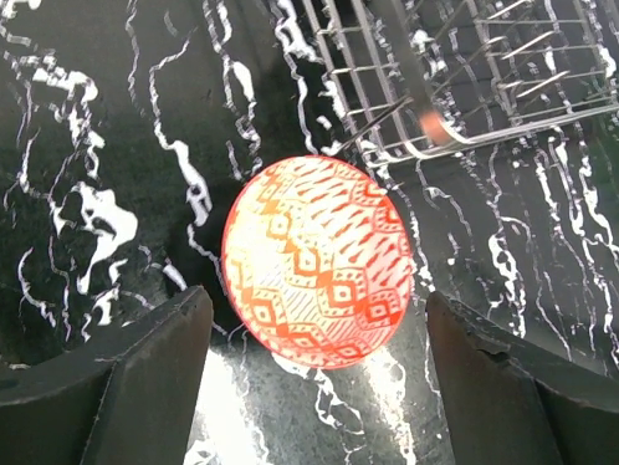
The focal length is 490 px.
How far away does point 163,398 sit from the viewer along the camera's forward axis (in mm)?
107

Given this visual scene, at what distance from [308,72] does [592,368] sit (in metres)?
0.379

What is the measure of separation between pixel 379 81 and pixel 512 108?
163mm

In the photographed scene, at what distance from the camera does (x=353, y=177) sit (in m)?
0.288

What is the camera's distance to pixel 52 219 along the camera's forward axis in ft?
0.838

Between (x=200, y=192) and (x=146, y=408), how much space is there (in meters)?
0.211

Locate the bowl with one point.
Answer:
[317, 261]

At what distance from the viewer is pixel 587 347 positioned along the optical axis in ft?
1.482

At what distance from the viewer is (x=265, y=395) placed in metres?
0.291

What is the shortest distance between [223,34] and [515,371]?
304 millimetres

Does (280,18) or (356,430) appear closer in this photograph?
(356,430)

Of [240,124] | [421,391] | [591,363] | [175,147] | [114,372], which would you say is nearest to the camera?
[114,372]

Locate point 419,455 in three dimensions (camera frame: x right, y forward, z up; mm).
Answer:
(78, 336, -158)

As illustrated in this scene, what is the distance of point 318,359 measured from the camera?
0.830 ft

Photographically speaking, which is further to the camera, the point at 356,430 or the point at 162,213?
the point at 356,430

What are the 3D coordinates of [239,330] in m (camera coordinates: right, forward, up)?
(-0.042, 0.292, -0.059)

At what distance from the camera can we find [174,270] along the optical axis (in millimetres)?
280

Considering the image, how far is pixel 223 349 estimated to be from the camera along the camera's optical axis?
11.19 inches
